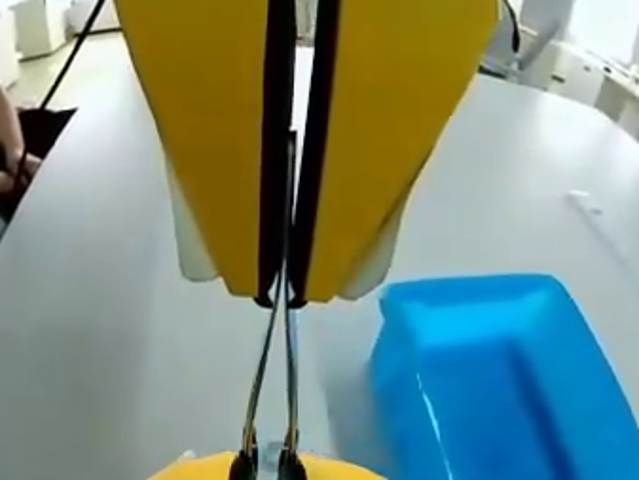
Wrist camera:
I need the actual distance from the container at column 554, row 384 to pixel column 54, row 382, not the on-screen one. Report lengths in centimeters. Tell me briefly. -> The container at column 554, row 384 and pixel column 54, row 382 sit about 28.0cm from each other.
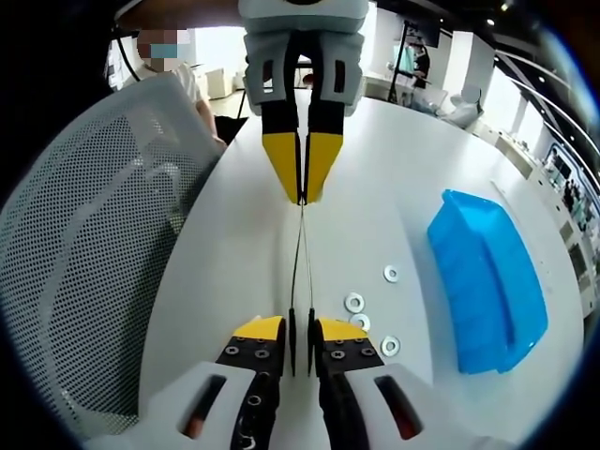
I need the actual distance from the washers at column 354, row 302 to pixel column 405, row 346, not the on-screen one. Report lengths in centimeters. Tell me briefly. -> The washers at column 354, row 302 and pixel column 405, row 346 sit about 5.4cm from each other.
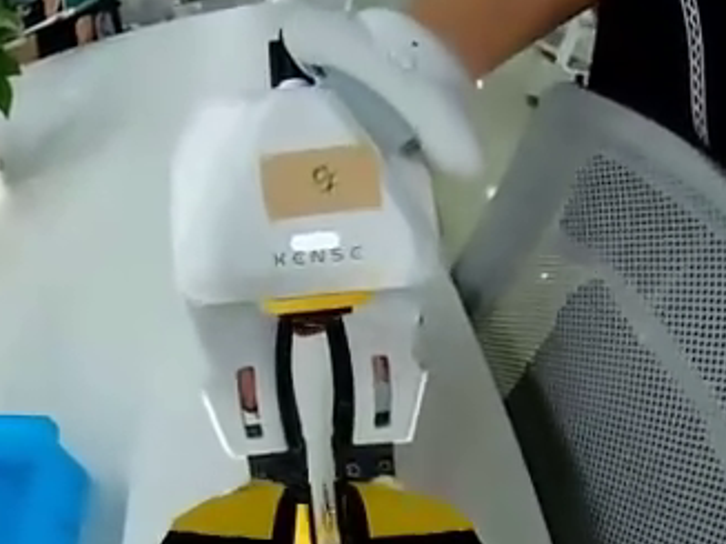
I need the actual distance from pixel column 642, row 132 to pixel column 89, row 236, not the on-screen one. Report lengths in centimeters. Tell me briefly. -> Pixel column 642, row 132 and pixel column 89, row 236 sit about 46.0cm from each other.
